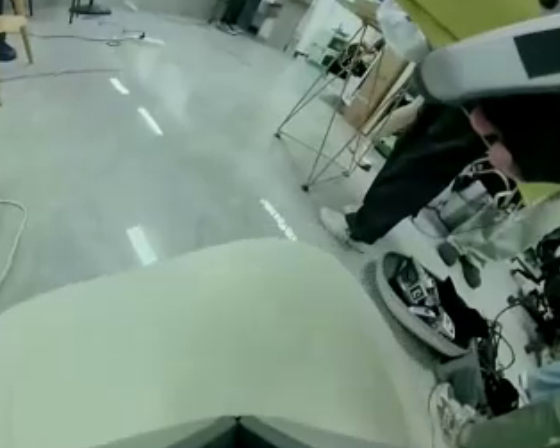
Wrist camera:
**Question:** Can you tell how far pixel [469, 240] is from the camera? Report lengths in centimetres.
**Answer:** Approximately 150.7 cm.

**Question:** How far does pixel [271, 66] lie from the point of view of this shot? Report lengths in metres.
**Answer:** It's roughly 2.404 m from the lens.

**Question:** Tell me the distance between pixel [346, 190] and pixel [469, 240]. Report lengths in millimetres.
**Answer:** It comes to 861 mm.

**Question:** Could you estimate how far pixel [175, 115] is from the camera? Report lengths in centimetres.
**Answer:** Maybe 108.9 cm.

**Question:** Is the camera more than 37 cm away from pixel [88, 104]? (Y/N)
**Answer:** Y

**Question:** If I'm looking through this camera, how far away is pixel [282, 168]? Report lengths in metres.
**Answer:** It's roughly 1.168 m from the lens.

